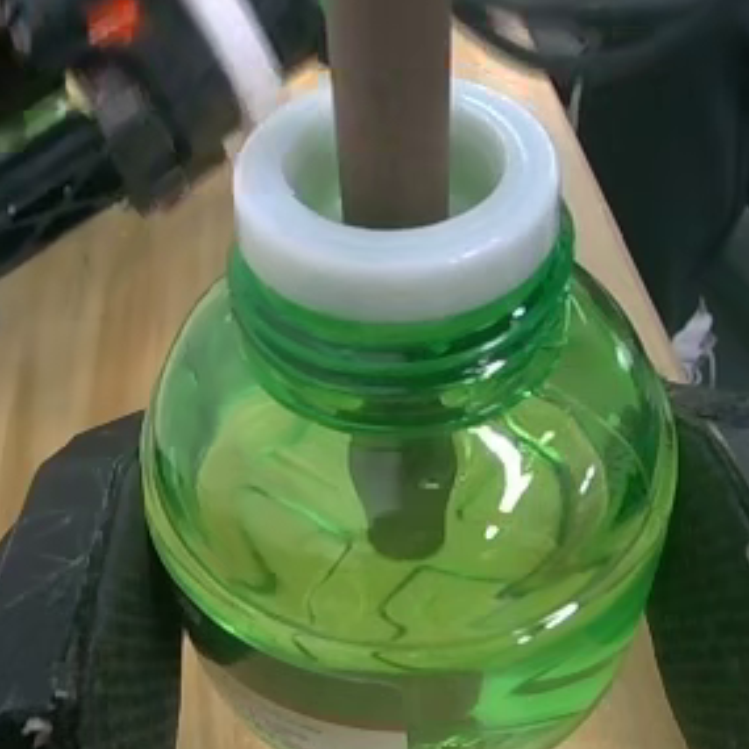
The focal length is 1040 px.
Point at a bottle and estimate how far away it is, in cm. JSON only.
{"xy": [408, 429], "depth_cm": 7.0}
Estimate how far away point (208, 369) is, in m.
0.077
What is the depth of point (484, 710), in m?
0.075
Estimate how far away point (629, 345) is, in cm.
8.0
